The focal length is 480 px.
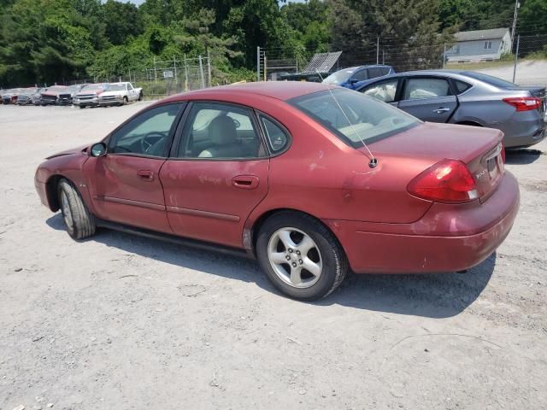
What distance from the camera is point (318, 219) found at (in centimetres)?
332

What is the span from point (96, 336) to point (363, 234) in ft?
6.52

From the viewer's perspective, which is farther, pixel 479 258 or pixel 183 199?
pixel 183 199

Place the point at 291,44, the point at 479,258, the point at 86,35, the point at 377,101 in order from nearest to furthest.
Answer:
the point at 479,258 → the point at 377,101 → the point at 291,44 → the point at 86,35

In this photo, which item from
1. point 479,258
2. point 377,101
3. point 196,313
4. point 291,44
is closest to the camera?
point 479,258

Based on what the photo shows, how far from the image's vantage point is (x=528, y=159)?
757 centimetres

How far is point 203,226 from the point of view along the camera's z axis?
3945mm

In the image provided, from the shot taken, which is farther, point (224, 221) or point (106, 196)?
point (106, 196)

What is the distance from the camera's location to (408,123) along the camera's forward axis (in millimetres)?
3979

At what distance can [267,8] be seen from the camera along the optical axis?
45781 mm

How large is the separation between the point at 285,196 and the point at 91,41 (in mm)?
66039

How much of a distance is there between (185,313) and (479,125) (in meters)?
5.43

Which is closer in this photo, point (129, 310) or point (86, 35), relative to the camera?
point (129, 310)

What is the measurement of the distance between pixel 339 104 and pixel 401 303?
5.31 feet

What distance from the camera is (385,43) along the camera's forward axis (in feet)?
115

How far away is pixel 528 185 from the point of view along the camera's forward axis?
6.09 m

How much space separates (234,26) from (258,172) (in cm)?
4548

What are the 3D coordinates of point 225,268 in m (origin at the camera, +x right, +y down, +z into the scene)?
(-0.44, 0.57, 4.30)

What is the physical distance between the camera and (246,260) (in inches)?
175

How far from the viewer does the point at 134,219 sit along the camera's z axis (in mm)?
4500

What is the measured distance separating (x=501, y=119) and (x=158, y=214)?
5180 mm

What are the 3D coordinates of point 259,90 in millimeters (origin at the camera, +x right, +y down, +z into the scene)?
(-115, -941, 3906)

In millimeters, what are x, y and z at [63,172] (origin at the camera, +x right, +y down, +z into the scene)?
(-2230, -350, 5074)
